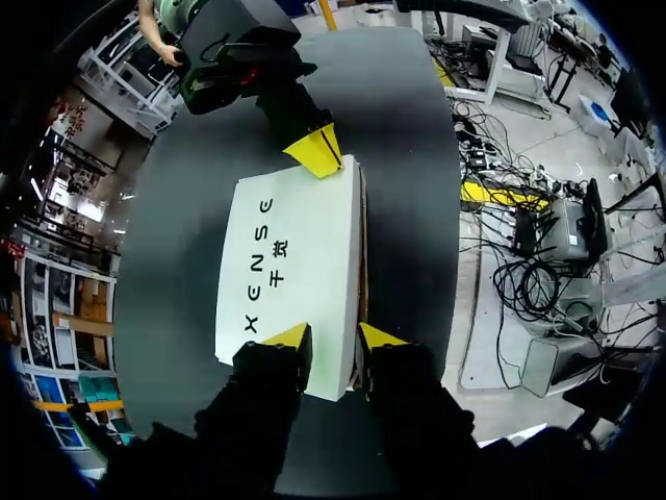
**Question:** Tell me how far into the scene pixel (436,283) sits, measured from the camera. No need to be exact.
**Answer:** About 19 cm from the camera.

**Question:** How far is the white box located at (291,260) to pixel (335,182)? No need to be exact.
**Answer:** Straight line: 7 cm.

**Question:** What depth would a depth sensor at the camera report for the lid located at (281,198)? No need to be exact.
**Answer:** The depth is 20 cm.

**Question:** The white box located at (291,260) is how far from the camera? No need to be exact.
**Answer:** I'd say 18 cm.

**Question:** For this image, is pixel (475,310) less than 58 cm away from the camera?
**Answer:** No

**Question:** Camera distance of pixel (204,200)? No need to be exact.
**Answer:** Depth: 29 cm.

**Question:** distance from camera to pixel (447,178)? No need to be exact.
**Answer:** That's 21 cm.

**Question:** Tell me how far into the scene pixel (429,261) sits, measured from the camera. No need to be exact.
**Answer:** 19 cm or so.

